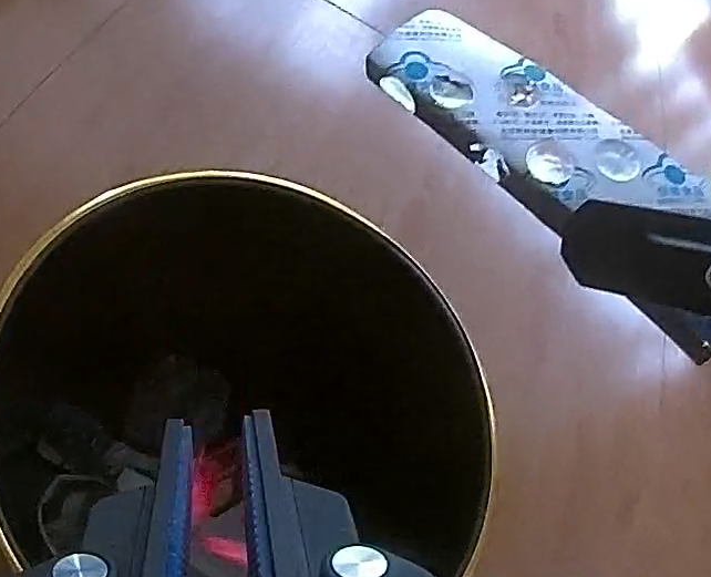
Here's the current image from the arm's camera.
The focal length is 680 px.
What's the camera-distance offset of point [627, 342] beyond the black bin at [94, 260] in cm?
51.2
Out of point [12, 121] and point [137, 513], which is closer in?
point [137, 513]
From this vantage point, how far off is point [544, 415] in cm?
71.5
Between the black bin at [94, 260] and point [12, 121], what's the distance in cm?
34.4
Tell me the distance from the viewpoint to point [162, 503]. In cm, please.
9.5
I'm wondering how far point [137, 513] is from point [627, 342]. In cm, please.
83.4
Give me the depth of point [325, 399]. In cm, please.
44.6
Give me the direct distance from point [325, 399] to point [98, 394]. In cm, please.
15.8
